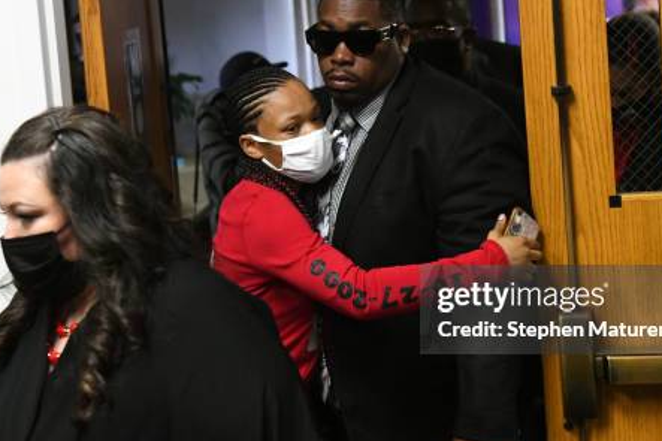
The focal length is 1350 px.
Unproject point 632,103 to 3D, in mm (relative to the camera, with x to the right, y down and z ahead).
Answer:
(658, -254, 2926)

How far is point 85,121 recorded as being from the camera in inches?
86.5

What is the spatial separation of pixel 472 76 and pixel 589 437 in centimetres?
135

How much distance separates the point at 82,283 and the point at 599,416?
1334mm

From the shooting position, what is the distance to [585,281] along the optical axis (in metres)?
2.98

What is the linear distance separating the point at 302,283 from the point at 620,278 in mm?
721

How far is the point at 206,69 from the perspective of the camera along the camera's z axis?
946 centimetres

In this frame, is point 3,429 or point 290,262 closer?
point 3,429

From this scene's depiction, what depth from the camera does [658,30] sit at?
288 cm

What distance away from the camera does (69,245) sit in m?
2.18

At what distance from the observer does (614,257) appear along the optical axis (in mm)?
2951

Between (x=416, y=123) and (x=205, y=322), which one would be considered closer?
(x=205, y=322)

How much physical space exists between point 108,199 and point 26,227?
0.48 feet

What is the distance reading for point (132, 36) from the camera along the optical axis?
12.2ft

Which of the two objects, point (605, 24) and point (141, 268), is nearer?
point (141, 268)

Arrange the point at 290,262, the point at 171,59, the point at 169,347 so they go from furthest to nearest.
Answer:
the point at 171,59 > the point at 290,262 > the point at 169,347

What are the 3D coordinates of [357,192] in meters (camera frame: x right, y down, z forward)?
(0.06, -0.06, 2.95)

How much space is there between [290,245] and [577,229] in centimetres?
66

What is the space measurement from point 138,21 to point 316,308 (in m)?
1.21

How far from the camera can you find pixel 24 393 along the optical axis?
2.17 m

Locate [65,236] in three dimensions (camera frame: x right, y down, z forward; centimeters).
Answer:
(-43, 3, 217)

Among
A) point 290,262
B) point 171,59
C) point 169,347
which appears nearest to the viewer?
point 169,347

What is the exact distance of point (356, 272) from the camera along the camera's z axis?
9.00 feet
